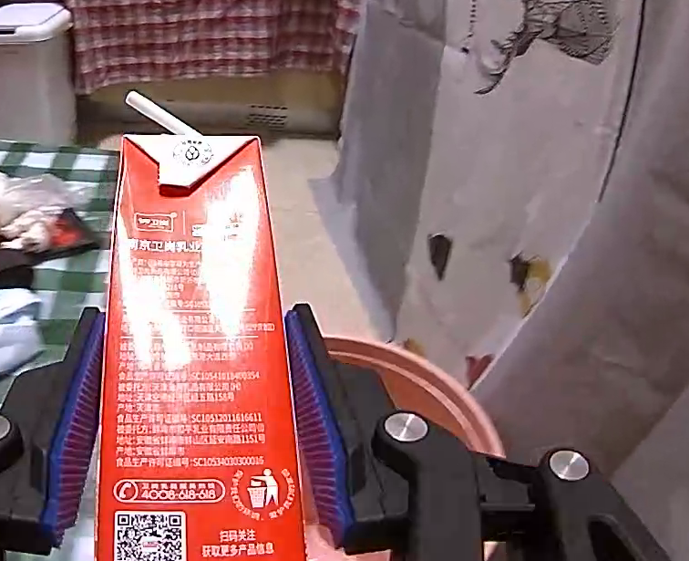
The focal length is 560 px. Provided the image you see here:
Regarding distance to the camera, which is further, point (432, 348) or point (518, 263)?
point (432, 348)

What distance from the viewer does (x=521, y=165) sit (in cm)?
50.5

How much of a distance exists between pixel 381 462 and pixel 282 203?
109.5cm

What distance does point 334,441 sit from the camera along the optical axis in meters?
0.087

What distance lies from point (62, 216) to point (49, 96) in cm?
65.8

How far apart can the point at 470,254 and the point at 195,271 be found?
1.712ft

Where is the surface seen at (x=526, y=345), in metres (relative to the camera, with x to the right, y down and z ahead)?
(0.138, 0.051, 0.405)

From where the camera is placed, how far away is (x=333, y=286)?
0.973 meters

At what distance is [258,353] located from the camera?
11.4 centimetres

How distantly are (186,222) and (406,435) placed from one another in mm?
75

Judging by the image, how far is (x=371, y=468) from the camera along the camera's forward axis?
0.082m

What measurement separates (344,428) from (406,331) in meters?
0.703

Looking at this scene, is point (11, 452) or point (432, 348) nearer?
point (11, 452)

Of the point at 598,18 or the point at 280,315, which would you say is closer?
the point at 280,315

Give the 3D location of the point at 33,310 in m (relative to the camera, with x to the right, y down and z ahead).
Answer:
(-0.214, 0.027, 0.348)

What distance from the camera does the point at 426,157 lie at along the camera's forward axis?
2.379 ft

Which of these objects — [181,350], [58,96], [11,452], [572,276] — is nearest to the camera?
[11,452]

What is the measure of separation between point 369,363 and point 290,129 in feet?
3.372

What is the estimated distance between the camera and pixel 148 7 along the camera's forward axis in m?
1.045

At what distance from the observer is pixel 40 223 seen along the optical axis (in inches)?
16.16

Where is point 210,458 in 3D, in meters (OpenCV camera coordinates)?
(-0.023, 0.034, 0.099)

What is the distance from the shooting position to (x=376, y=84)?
3.119ft

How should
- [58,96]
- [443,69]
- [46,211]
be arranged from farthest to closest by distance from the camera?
[58,96] > [443,69] > [46,211]
